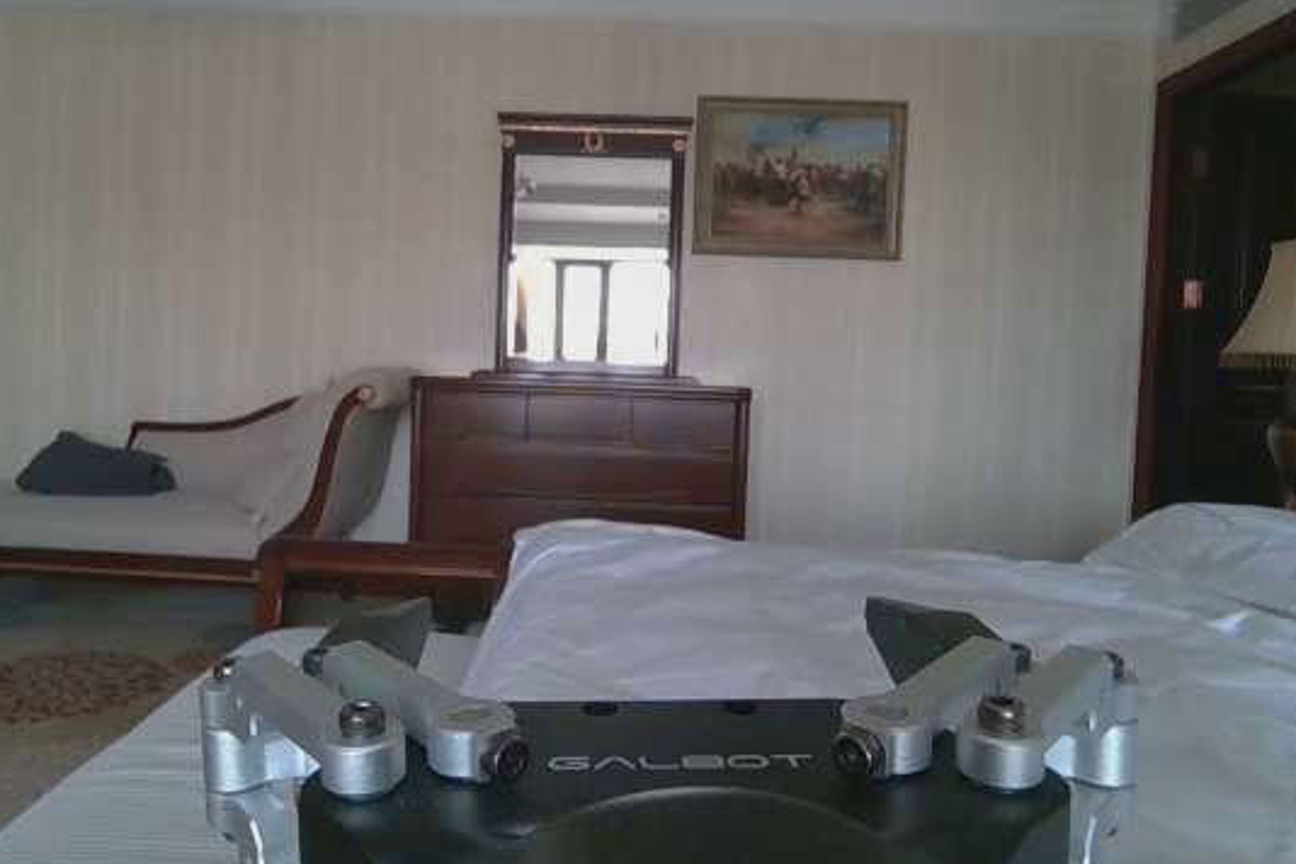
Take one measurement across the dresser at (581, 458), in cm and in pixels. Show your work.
Actual span ≈ 113.9 cm
Edges: (413, 458), (746, 458)
Span in the image = 746 - 413 = 333 px
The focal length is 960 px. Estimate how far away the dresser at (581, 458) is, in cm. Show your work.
Distance = focal length · actual span / span in the image = 960 · 113.9 / 333 = 328.4 cm
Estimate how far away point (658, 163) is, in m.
3.674
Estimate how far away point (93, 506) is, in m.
3.284
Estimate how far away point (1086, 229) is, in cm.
369.4
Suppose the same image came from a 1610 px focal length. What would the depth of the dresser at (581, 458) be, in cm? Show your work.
Distance = focal length · actual span / span in the image = 1610 · 113.9 / 333 = 550.7 cm
